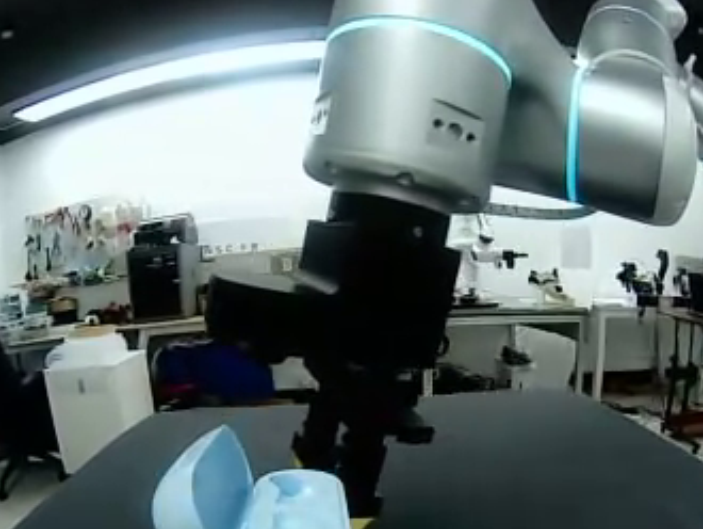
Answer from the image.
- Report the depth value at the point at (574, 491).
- approximately 13.0 in
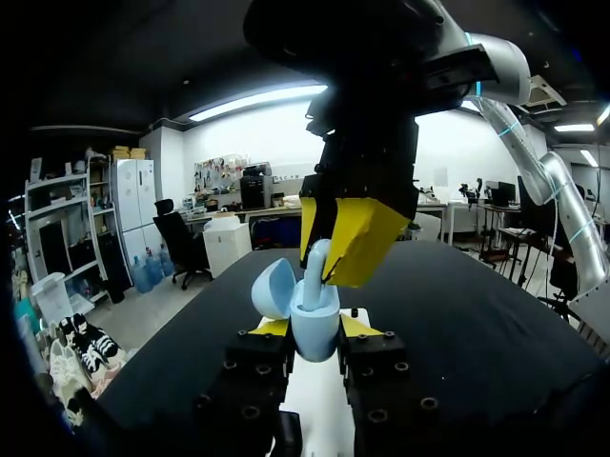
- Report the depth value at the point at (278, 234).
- approximately 111.9 in
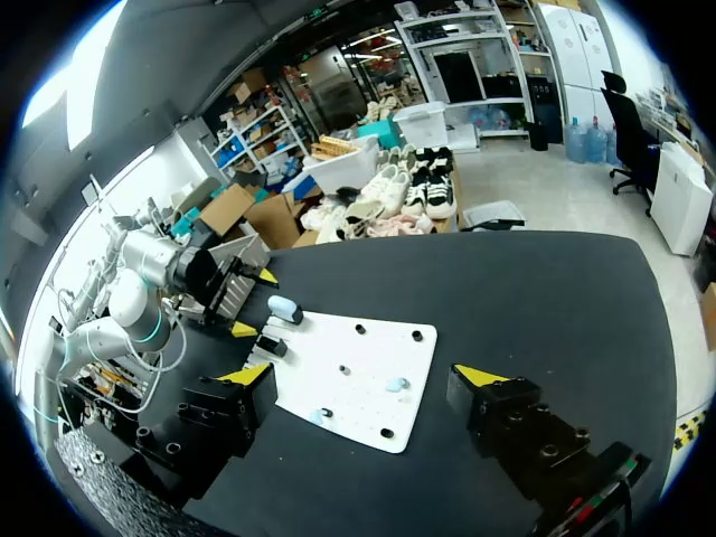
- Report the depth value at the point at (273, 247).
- approximately 67.9 in
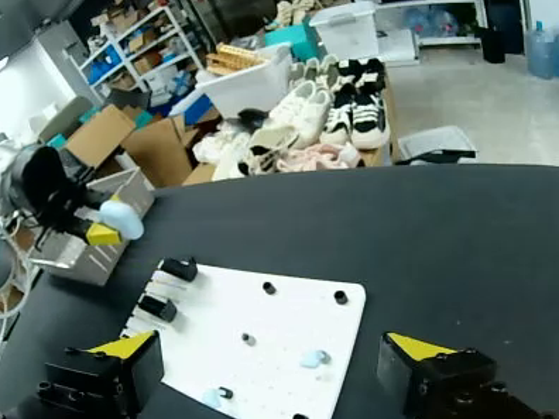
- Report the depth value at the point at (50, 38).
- approximately 126.7 in
